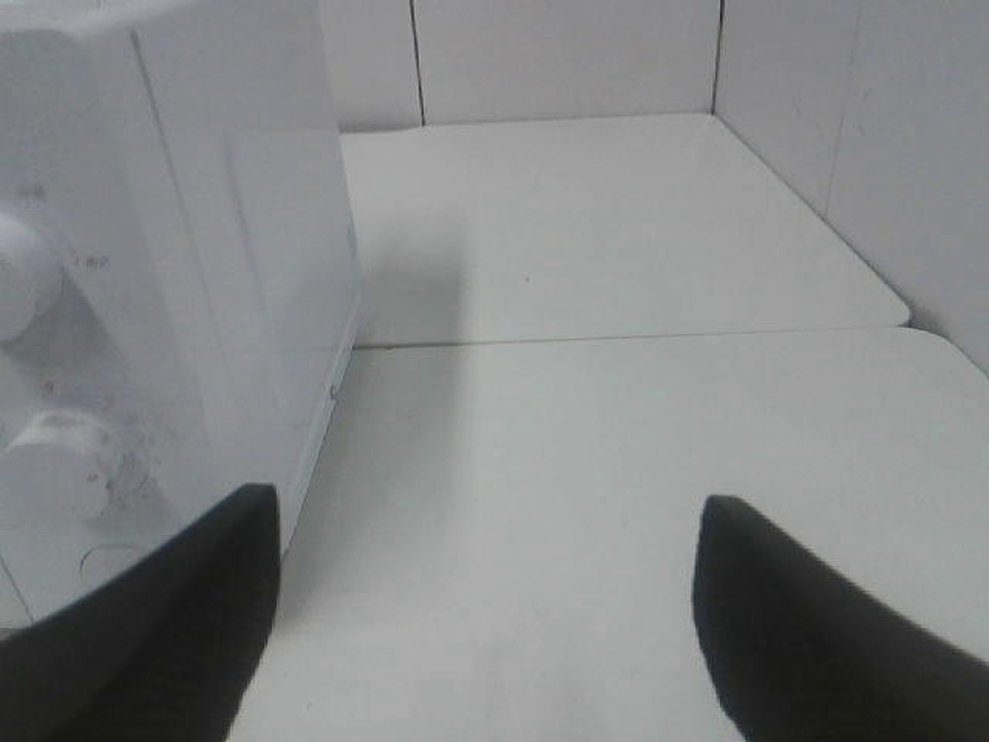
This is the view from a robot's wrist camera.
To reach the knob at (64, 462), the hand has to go left.
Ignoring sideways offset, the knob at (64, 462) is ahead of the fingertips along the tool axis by 12.7 cm.
